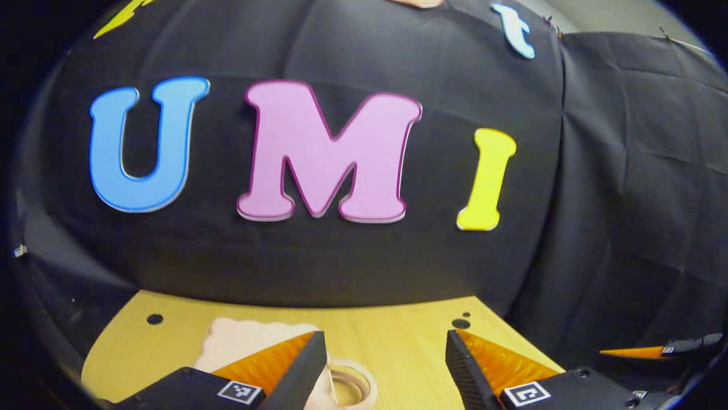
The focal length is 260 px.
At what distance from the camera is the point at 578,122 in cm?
58.4

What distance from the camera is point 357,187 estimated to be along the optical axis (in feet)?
1.705

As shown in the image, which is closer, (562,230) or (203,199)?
(203,199)

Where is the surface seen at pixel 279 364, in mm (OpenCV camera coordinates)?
(-42, 83, 93)

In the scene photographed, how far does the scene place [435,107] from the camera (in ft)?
1.685

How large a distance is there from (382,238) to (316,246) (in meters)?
0.151

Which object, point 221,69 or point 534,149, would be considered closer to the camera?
point 221,69

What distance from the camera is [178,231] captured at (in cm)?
45.5

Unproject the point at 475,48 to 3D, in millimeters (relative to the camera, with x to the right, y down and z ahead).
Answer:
(273, -472, 500)

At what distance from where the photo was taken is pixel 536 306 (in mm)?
677

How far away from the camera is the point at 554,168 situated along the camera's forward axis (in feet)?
2.096

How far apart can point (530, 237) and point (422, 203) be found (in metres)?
0.428

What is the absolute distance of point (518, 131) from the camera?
1.896 feet

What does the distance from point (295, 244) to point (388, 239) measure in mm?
211

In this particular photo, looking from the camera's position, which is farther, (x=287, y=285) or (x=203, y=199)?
(x=287, y=285)

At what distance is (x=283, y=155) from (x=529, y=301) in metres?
0.930

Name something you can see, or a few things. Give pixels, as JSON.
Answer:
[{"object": "cloth", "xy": [624, 101]}]

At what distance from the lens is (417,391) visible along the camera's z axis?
0.375m
